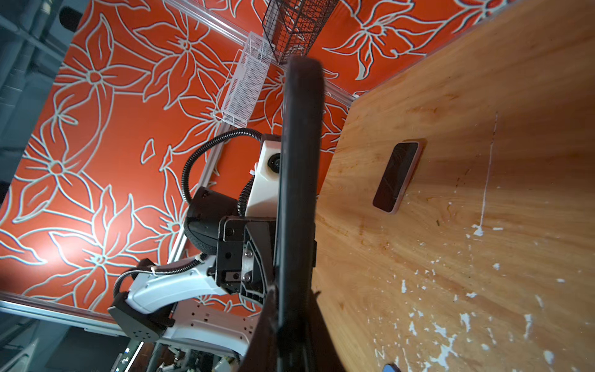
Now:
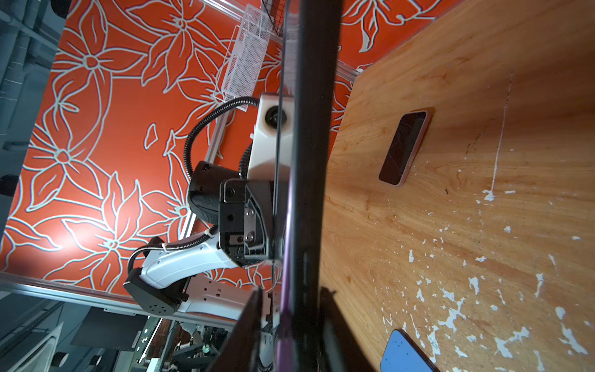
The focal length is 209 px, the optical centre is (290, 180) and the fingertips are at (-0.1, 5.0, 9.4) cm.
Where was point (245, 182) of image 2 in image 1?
[244, 222]
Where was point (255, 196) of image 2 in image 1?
[255, 239]
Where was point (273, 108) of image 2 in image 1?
[275, 155]
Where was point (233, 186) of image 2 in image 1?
[233, 226]
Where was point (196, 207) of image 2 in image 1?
[191, 234]
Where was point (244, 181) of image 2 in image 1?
[244, 221]
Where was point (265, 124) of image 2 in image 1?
[267, 168]
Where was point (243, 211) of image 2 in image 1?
[241, 250]
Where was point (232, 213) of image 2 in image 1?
[230, 251]
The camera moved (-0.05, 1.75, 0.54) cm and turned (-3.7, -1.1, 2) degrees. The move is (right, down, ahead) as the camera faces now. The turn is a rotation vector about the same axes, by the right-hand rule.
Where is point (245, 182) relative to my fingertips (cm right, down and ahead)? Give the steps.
In image 1: (244, 222)
Lens distortion: small, but non-square pixels can throw off triangulation
Depth ≈ 19.3 cm
Right of the camera = (x − centre x) × depth ÷ focal length = (245 − 290) × 19.3 ÷ 209 = -4.2 cm
Down from the camera = (y − centre y) × depth ÷ focal length = (182 − 180) × 19.3 ÷ 209 = 0.2 cm
From the fingertips = (right, down, depth) − fingertips = (-4.2, 0.2, 19.3) − (-0.1, 5.0, 9.4) = (-4.1, -4.8, 9.9) cm
Is that point where the fingertips would close? no
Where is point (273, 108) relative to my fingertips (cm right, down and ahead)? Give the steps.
In image 1: (275, 155)
Lens distortion: small, but non-square pixels can throw off triangulation
Depth ≈ 17.8 cm
Right of the camera ≈ -1.5 cm
Down from the camera ≈ -5.8 cm
From the fingertips = (right, down, depth) − fingertips = (-1.5, -5.8, 17.8) − (-0.1, 5.0, 9.4) = (-1.4, -10.8, 8.4) cm
Is that point where the fingertips would close? no
